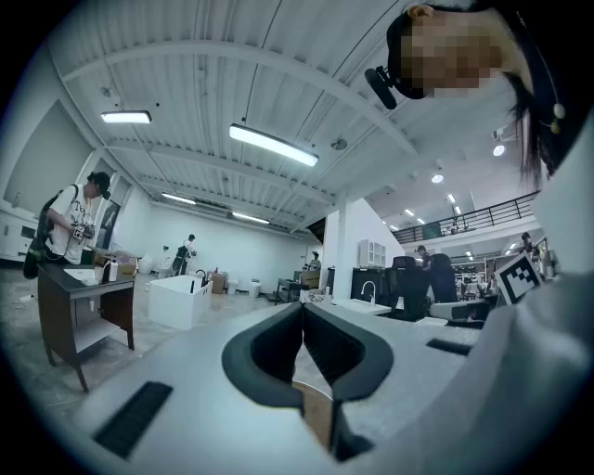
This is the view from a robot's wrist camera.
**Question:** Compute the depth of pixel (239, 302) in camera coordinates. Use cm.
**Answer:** The distance from the camera to pixel (239, 302) is 334.3 centimetres.

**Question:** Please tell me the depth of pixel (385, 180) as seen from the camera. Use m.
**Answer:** The camera is separated from pixel (385, 180) by 1.844 metres.

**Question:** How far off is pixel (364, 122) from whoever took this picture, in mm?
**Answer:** Seen from the camera, pixel (364, 122) lies at a depth of 1310 millimetres.

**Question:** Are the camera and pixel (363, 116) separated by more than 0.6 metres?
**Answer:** yes

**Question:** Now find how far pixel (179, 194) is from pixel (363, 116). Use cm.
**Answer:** Taking depth into account, pixel (363, 116) and pixel (179, 194) are 482.0 centimetres apart.

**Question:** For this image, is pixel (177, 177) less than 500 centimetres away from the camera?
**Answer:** yes

